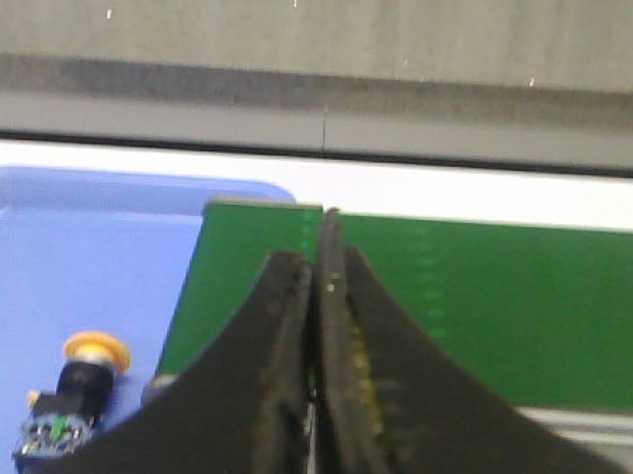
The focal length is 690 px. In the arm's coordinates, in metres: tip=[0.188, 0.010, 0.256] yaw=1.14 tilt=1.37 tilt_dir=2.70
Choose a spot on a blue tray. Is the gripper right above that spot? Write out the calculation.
Blue tray: pixel (32, 255)
Spot straight below the gripper: below the image
Gap right in the image ≈ -0.175 m
Gap up in the image ≈ 0.295 m
Image right, in the arm's axes = (cos(yaw), sin(yaw)) = (cos(1.14), sin(1.14)) = (0.418, 0.909)
Image up, in the arm's axes = (-sin(yaw), cos(yaw)) = (-0.909, 0.418)
Move = gap right × image right + gap up × image up = -0.175 × (0.418, 0.909) + 0.295 × (-0.909, 0.418) = (-0.341, -0.036) m
Goal = tip + move = (0.188, 0.010) + (-0.341, -0.036) = (-0.153, -0.026) m
Length of the move = √((-0.341)² + (-0.036)²) = 0.343 m
Lined up (within 0.02 m)? 0.343 ≥ 0.02, so no
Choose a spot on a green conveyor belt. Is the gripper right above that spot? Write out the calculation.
Green conveyor belt: pixel (590, 320)
Spot straight below the gripper: below the image
Gap right in the image ≈ 0.166 m
Gap up in the image ≈ 0.183 m
Image right, in the arm's axes = (cos(yaw), sin(yaw)) = (cos(1.14), sin(1.14)) = (0.418, 0.909)
Image up, in the arm's axes = (-sin(yaw), cos(yaw)) = (-0.909, 0.418)
Move = gap right × image right + gap up × image up = 0.166 × (0.418, 0.909) + 0.183 × (-0.909, 0.418) = (-0.097, 0.227) m
Goal = tip + move = (0.188, 0.010) + (-0.097, 0.227) = (0.091, 0.237) m
Length of the move = √((-0.097)² + 0.227²) = 0.247 m
Lined up (within 0.02 m)? 0.247 ≥ 0.02, so no
